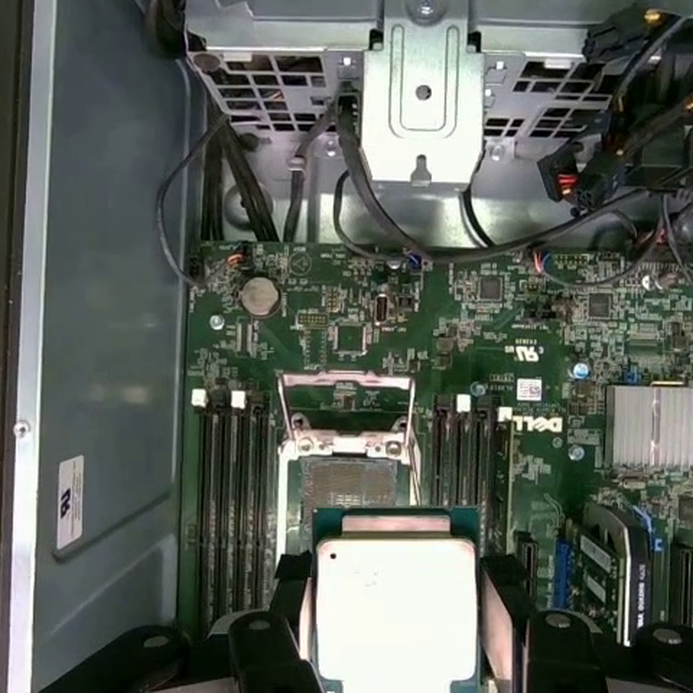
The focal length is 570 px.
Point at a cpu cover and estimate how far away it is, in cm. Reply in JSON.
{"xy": [344, 381], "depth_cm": 30.7}
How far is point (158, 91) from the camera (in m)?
0.261
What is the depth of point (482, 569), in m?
0.137
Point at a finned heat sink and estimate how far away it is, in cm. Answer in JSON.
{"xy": [651, 426], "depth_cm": 29.2}
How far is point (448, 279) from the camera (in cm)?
30.7
